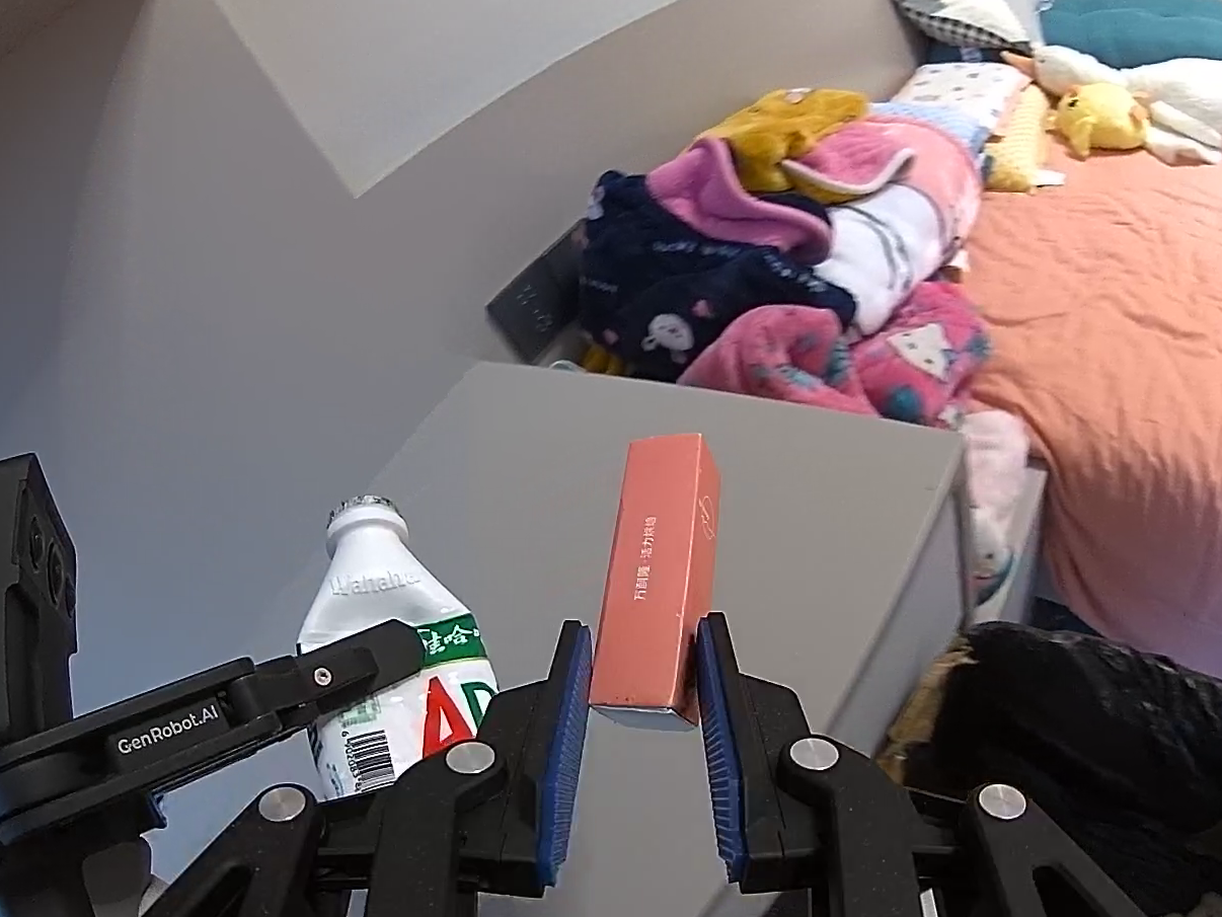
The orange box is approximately 22 mm in width.
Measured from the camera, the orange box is 130 mm away.
